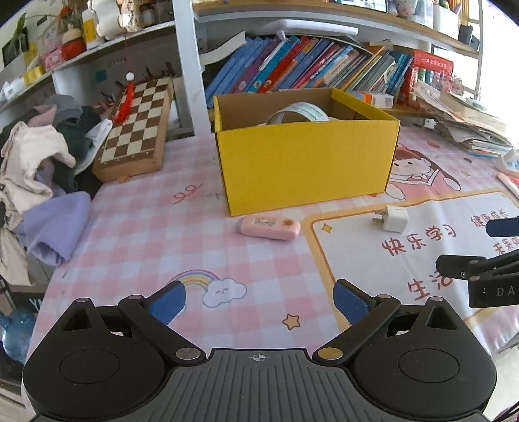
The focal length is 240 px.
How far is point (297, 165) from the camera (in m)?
0.28
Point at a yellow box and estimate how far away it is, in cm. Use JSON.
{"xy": [305, 162], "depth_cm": 27.7}
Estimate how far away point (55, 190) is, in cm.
32.0
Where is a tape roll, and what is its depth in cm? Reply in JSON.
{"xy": [299, 112], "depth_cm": 26.1}
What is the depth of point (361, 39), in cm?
59.5
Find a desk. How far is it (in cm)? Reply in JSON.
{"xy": [129, 246], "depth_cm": 28.5}
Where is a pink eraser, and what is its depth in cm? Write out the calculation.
Position in the image: (270, 227)
Endpoints: (239, 223), (300, 231)
Size in the image = √((300 - 239)² + (231 - 223)²) = 62 px
True size ≈ 7.2 cm
Depth = focal length · true size / size in the image = 240 · 7.2 / 62 = 27.9 cm
